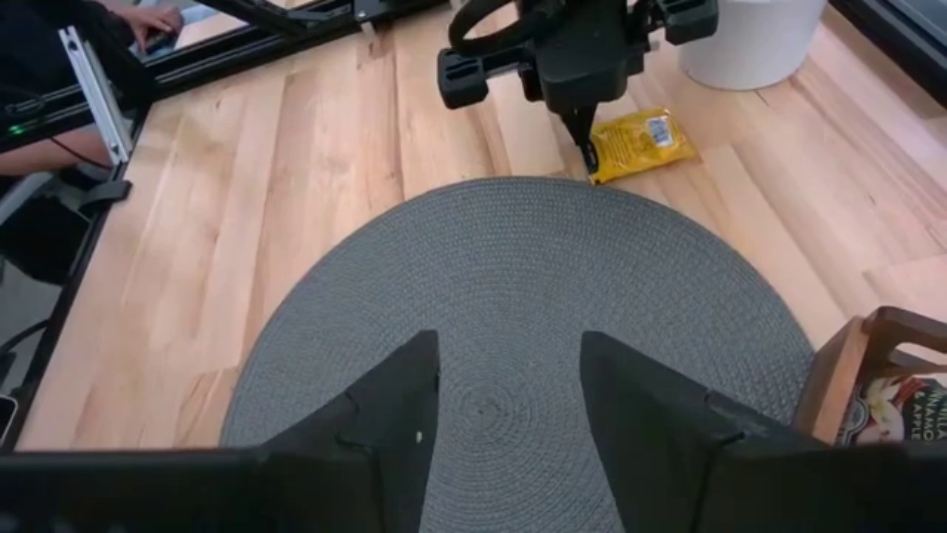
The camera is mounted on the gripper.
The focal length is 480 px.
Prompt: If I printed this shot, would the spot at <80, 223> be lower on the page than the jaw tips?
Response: No.

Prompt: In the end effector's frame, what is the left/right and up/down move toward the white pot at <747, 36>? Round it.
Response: It's 0.18 m right and 0.09 m up.

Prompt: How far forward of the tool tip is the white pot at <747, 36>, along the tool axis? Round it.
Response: Around 0.27 m forward.

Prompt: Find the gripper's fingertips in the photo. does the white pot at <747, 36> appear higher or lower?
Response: In the photo, the white pot at <747, 36> appears higher than the gripper's fingertips.

